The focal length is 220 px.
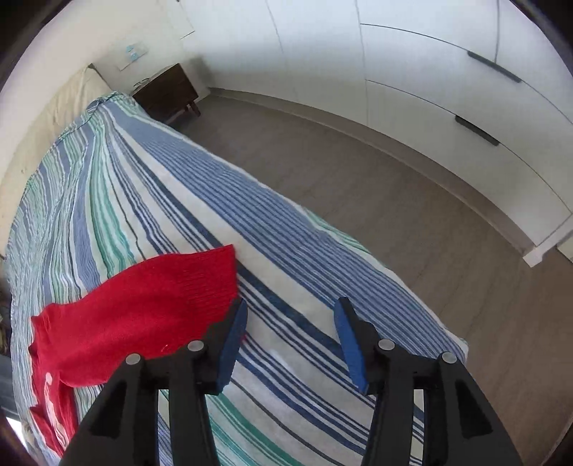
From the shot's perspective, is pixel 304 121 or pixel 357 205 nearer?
pixel 357 205

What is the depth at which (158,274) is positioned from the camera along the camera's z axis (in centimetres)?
16.2

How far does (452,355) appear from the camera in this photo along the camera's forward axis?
0.203ft

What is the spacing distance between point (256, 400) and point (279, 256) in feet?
0.329

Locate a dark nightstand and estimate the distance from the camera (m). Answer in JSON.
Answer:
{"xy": [166, 93], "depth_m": 1.007}

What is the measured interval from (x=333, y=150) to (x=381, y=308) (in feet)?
2.869

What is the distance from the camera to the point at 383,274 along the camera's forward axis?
0.148m

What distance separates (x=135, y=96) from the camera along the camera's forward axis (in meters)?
0.877

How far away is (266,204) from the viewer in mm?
185

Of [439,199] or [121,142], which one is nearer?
[121,142]

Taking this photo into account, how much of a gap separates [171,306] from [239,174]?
0.468 ft

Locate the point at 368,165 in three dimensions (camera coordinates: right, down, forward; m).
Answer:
(0.319, -0.323, 0.800)

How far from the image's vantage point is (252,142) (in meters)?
1.010

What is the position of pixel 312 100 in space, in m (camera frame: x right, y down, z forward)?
(0.110, -0.682, 0.864)

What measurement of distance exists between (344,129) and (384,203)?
0.422m

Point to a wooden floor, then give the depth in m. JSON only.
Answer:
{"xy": [376, 186], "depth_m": 0.752}

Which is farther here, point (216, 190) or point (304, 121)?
point (304, 121)

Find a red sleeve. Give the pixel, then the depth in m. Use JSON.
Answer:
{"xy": [150, 312], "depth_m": 0.149}

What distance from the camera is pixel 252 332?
0.134m

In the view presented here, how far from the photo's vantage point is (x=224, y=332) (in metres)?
0.087
